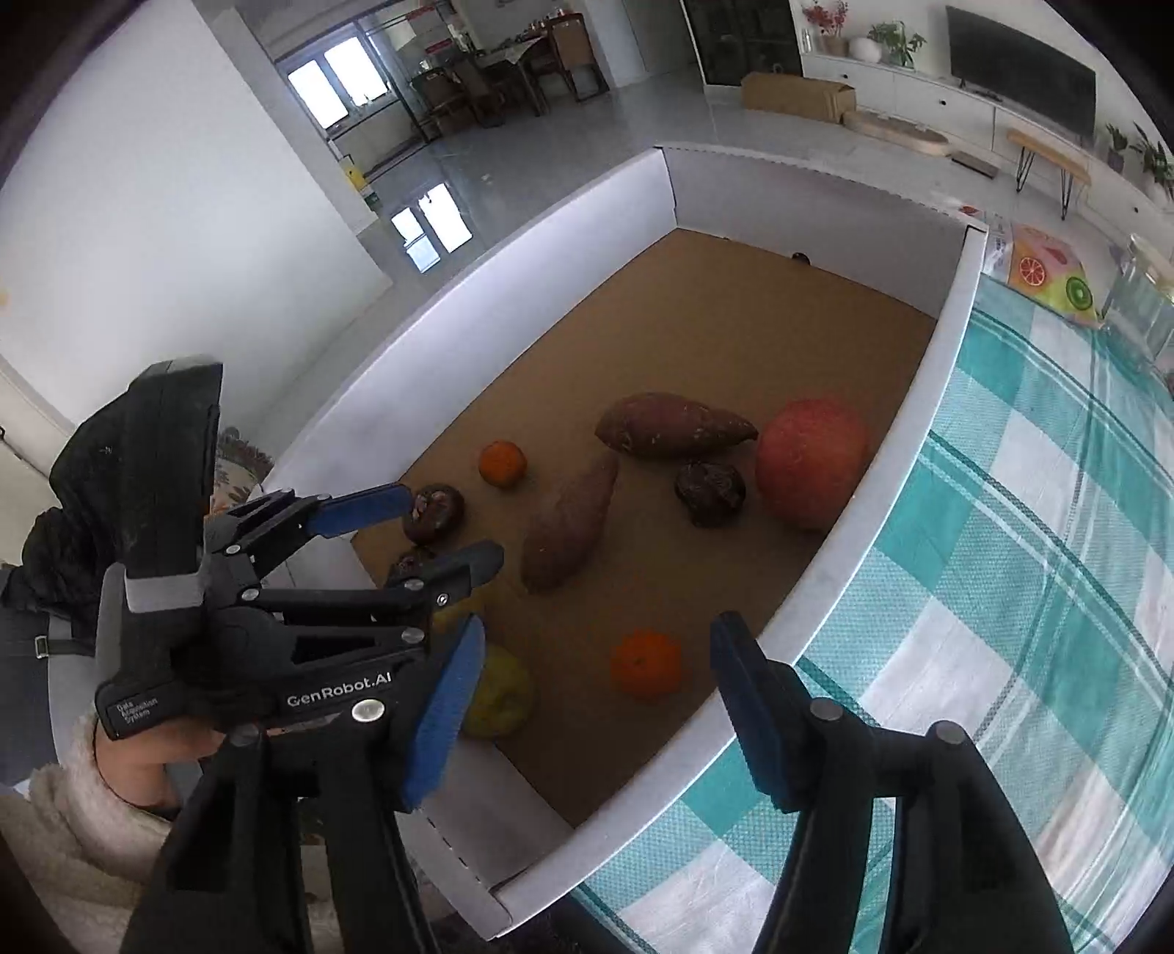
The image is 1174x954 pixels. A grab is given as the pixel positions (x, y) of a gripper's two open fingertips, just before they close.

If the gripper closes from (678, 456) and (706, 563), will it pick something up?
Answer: No

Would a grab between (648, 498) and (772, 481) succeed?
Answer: Yes

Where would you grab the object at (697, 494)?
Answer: [[660, 508], [763, 496]]

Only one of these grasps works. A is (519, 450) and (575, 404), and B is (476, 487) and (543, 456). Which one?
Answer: B

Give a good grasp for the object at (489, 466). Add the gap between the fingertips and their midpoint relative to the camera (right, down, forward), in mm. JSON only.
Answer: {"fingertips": [[481, 498], [537, 448]], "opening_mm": 52, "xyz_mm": [-58, -21, 305]}

